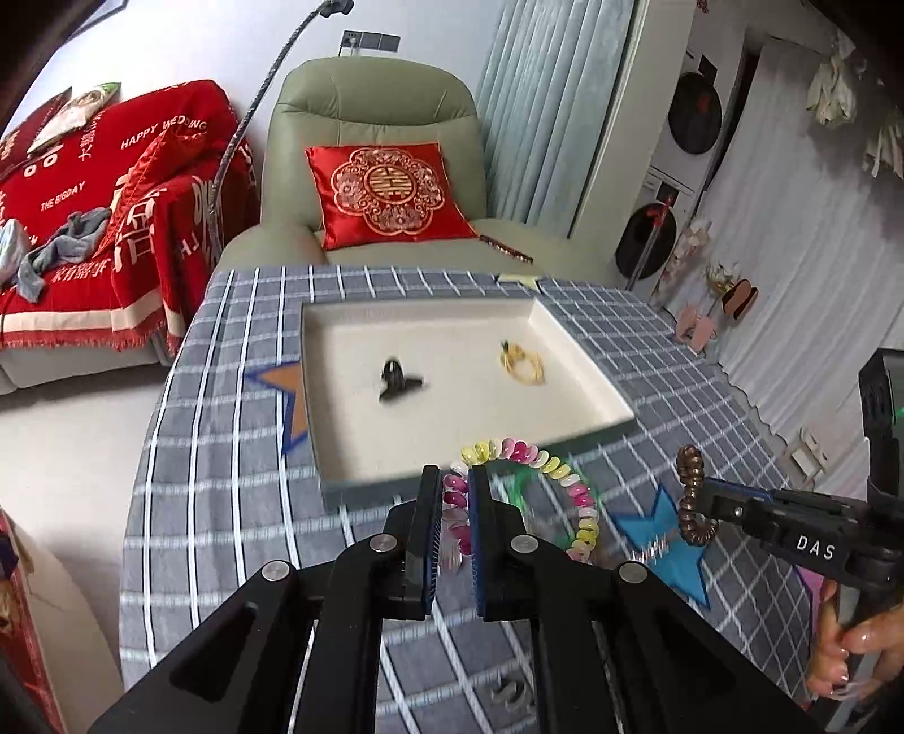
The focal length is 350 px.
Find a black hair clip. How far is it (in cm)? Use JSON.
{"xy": [396, 383], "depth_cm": 29.6}
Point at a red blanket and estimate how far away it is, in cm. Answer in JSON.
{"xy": [170, 269], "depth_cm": 55.6}
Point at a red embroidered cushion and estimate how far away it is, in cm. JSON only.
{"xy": [378, 192], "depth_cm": 78.3}
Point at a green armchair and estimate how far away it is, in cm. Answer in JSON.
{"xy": [350, 100], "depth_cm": 78.6}
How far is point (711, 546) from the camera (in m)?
0.245
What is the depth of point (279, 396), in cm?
27.7
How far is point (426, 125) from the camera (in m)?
0.946
